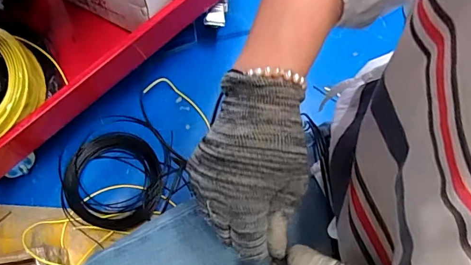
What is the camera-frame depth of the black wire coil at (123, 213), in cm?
79.1
